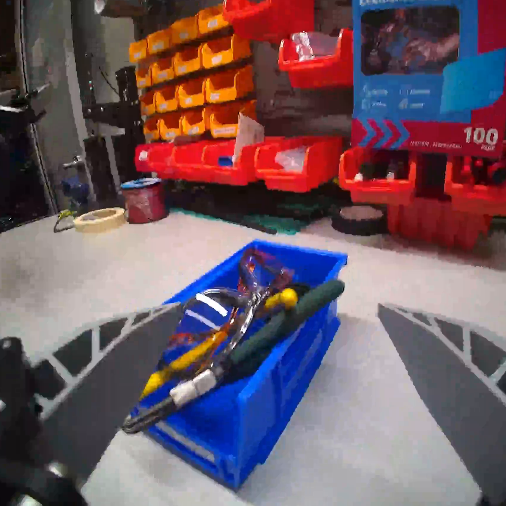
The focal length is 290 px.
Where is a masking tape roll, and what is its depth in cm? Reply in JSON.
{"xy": [100, 220], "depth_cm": 59.2}
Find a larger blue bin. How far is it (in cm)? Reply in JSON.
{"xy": [226, 414], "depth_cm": 20.0}
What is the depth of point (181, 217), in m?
0.662
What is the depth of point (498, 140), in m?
0.289
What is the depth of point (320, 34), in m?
0.439
